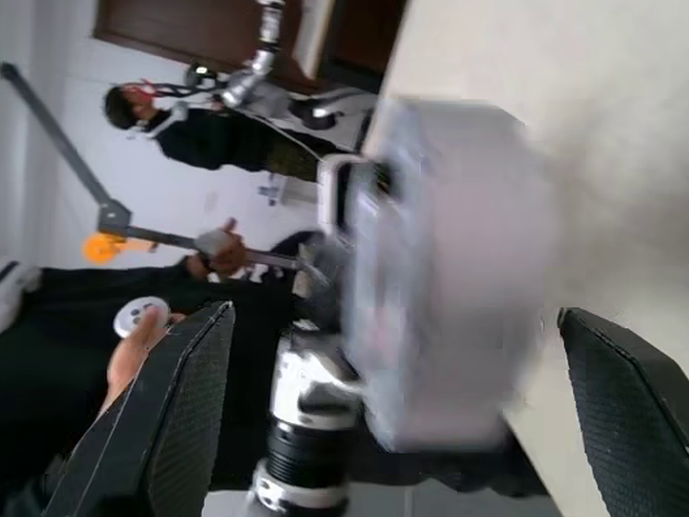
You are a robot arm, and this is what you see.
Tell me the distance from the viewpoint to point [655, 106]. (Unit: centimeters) It's about 21.4 cm away.
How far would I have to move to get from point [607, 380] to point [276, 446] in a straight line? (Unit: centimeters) The distance is about 24.4 cm.
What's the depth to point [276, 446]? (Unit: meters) 0.300 m from the camera.
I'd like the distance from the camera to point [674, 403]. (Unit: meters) Close to 0.073 m.
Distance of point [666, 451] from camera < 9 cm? yes
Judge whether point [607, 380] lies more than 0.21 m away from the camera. no
